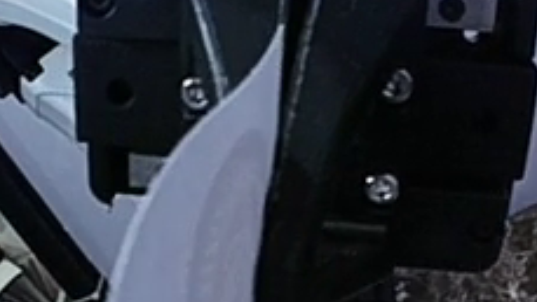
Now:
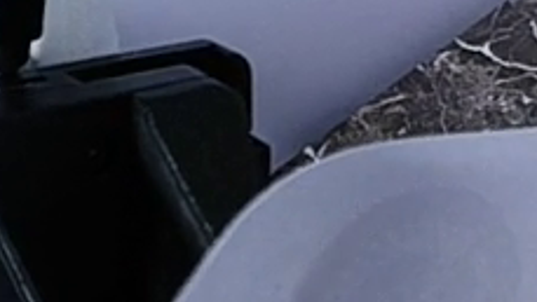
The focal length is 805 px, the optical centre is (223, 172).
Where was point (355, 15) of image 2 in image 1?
out of view
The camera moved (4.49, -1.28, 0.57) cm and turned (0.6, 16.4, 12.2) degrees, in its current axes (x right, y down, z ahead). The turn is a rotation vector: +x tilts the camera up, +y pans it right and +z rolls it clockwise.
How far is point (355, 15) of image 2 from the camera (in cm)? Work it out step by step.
Same point in image 1: out of view, so can't triangulate
Depth by eye ≈ 68.8 cm
